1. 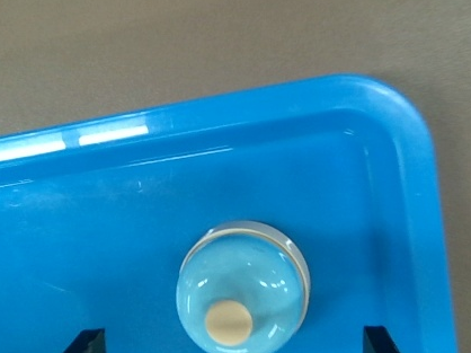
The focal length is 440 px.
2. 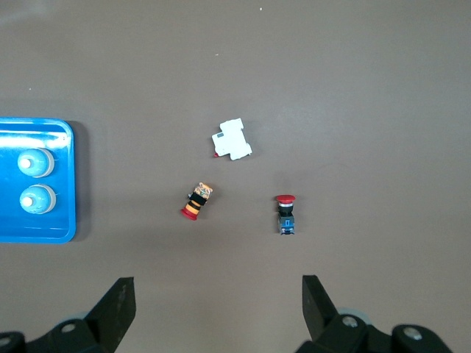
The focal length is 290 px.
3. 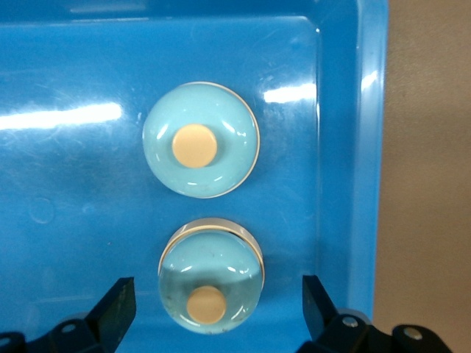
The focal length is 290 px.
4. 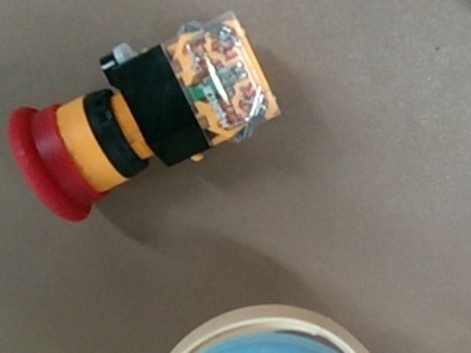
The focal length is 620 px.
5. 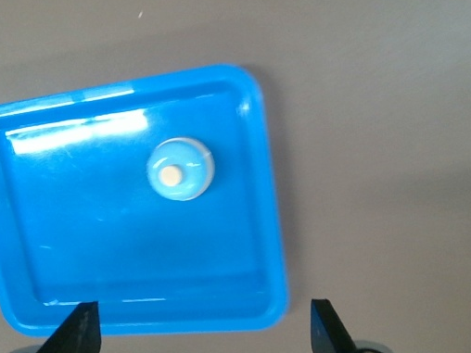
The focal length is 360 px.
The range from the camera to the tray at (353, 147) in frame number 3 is 5.6 in.
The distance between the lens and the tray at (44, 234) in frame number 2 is 24.2 in.
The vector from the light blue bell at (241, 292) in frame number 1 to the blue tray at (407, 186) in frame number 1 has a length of 3.2 in.
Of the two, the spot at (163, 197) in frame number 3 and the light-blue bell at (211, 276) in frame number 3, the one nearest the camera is the light-blue bell at (211, 276) in frame number 3.
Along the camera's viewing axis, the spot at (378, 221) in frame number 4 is 8.2 in out.
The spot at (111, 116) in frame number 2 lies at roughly 23.7 in from the camera.
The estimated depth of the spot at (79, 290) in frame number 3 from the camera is 7.4 in.
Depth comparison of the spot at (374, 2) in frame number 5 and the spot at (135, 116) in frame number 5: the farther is the spot at (135, 116) in frame number 5.
